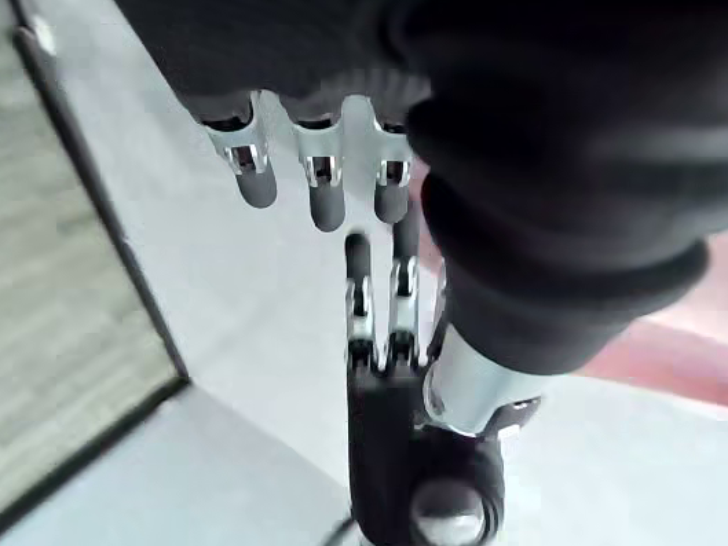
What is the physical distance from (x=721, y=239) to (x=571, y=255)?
0.249 meters

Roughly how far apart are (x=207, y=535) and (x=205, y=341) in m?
0.421

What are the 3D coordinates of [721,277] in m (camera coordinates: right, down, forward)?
(0.221, 0.003, 0.250)

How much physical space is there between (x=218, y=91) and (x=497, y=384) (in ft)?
0.365

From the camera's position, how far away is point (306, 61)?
0.078 m

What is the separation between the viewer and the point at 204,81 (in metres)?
0.089

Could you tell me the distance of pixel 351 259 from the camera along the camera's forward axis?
0.865ft

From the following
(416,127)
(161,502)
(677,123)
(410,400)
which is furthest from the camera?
(161,502)

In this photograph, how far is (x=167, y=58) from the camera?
0.087 metres

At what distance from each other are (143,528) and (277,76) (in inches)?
42.08

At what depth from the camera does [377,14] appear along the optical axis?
0.062m

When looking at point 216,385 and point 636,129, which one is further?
point 216,385

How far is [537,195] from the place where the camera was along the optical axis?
5.8 cm

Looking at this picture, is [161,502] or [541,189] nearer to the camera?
[541,189]

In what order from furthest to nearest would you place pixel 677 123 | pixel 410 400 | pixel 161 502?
1. pixel 161 502
2. pixel 410 400
3. pixel 677 123

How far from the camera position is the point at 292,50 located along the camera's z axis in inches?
3.03

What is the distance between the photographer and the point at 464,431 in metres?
0.160

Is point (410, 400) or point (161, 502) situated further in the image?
point (161, 502)

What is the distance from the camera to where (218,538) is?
33.62 inches

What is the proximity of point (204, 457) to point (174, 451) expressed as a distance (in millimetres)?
77

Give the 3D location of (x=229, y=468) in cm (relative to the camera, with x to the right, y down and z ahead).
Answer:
(-30.6, 44.7, 95.3)

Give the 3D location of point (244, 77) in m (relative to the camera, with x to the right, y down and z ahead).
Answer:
(-0.024, -0.040, 0.086)
